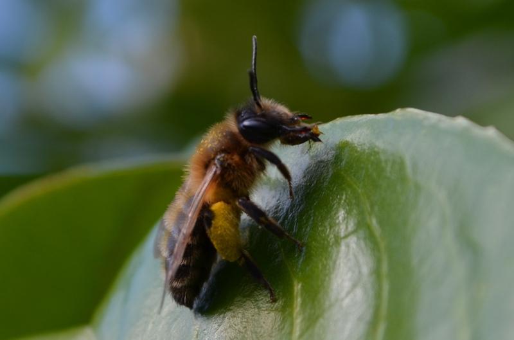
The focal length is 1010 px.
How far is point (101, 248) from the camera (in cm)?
5.8
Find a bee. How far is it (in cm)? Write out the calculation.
Pixel: (227, 192)
Endpoints: (161, 306), (256, 38)
Apparent size = sqrt((256 - 161)^2 + (306 - 38)^2) = 284 px
Actual size: about 1.3 cm
Distance = focal length * actual size / apparent size = 1010 * 1.3 / 284 = 4.6 cm
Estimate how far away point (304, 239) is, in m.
0.041
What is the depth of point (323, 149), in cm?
4.2
